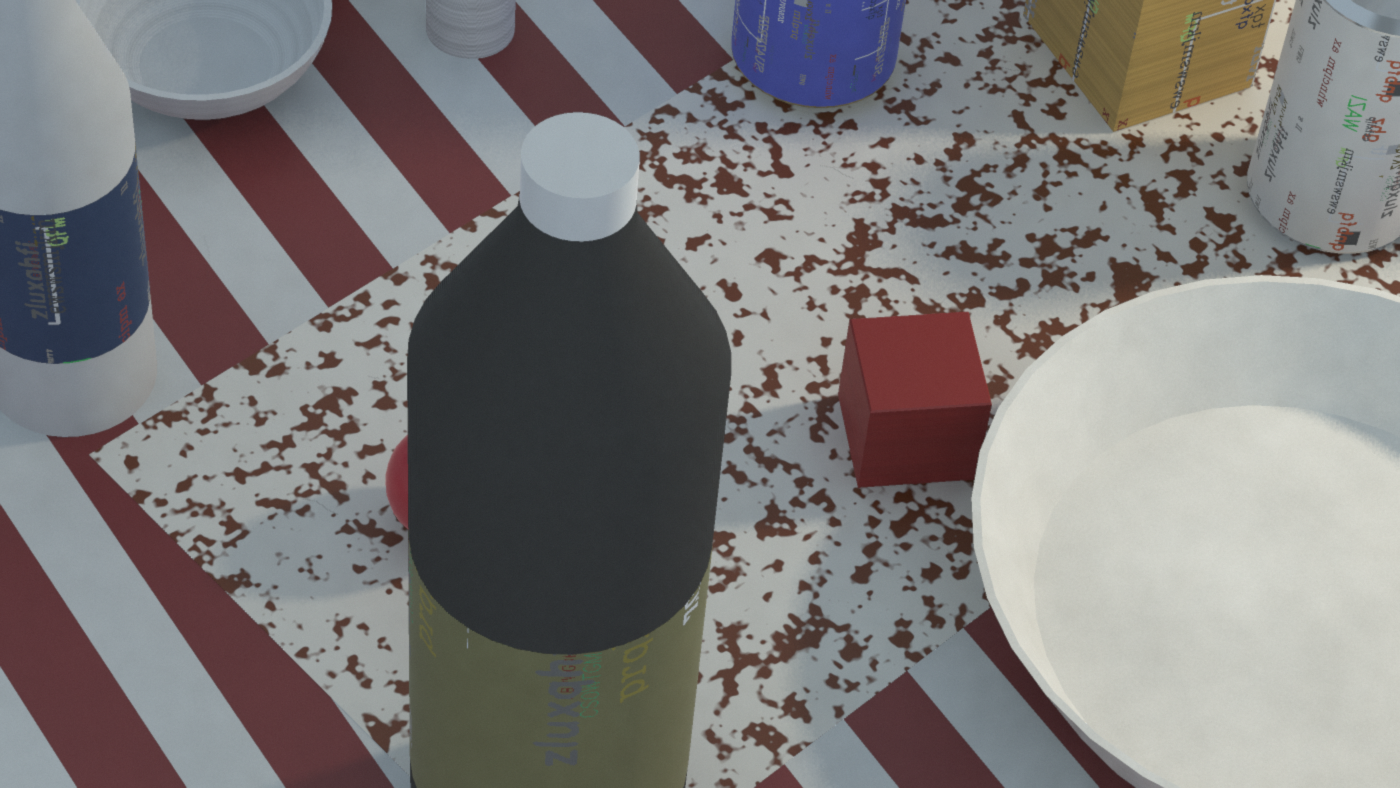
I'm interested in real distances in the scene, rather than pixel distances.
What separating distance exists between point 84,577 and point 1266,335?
429 millimetres

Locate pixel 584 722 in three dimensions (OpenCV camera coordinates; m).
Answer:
(-0.033, 0.095, 0.939)

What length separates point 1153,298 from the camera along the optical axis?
1.161 metres

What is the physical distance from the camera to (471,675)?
0.931 meters

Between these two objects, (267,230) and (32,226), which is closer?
(32,226)

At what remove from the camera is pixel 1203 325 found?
117.1cm

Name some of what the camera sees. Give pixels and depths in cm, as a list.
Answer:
- bowl (210, 50): 126.8 cm
- bottle (562, 487): 85.3 cm

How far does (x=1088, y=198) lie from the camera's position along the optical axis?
1253mm

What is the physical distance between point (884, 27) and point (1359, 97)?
18.6 cm

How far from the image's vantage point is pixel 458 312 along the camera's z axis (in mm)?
855

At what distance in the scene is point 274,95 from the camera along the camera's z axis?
1229 mm

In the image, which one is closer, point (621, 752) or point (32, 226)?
point (621, 752)

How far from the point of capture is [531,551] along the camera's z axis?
2.873ft

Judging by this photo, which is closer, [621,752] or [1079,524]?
[621,752]

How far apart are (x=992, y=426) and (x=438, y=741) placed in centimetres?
24.8

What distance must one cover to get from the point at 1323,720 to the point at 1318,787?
0.090 feet

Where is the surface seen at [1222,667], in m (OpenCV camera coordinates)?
(0.178, 0.093, 1.109)

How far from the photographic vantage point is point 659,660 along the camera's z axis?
0.933 metres
